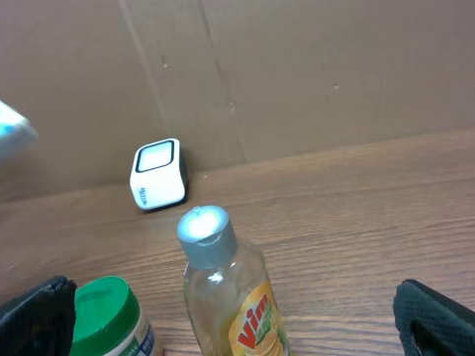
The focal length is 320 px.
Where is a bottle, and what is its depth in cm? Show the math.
Location: (230, 301)
Endpoints: (185, 298), (266, 274)
Size in pixels = sqrt((266 - 185)**2 + (298 - 274)**2) = 84 px
Real size ~ 5.2 cm
Depth = focal length * real size / size in pixels = 320 * 5.2 / 84 = 19.8 cm
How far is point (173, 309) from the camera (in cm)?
35.0
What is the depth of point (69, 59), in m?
0.627
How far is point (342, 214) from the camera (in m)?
0.420
